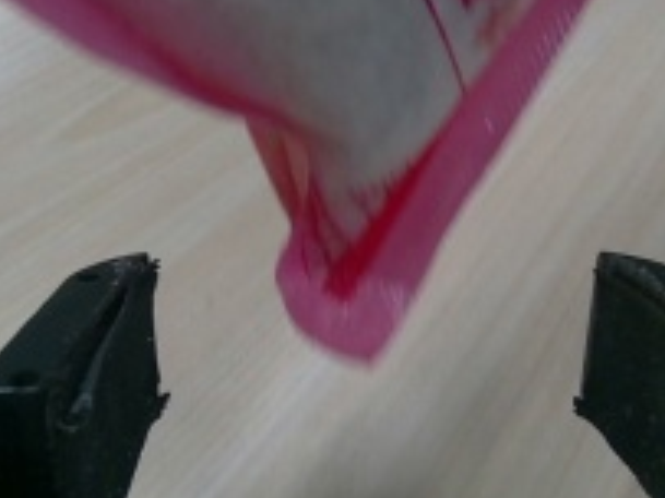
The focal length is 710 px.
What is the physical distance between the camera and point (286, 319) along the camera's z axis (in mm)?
171

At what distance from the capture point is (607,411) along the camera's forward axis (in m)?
0.097

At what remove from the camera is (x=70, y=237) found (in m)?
0.188

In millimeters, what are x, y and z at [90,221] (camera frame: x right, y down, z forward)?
(-67, -8, 193)

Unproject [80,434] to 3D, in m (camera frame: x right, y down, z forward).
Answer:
(-0.025, 0.018, 0.070)

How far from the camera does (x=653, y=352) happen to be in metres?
0.086

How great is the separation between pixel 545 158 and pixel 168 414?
135 millimetres

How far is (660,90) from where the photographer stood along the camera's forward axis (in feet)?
0.810

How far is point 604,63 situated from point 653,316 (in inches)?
7.72

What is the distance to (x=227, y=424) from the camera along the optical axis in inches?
5.92

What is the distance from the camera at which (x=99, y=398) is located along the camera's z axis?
76mm

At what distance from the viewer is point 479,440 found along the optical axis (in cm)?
15.0

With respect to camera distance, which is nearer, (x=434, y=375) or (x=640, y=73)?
(x=434, y=375)

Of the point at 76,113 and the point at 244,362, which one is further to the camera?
the point at 76,113

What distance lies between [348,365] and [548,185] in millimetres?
88

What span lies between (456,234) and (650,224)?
0.055 metres

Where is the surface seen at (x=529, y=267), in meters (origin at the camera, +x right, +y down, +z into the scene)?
(0.051, 0.005, 0.186)

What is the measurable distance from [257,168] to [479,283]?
74 mm

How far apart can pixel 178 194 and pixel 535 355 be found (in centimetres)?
10.5

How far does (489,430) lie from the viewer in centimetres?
15.2

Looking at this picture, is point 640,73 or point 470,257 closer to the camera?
point 470,257
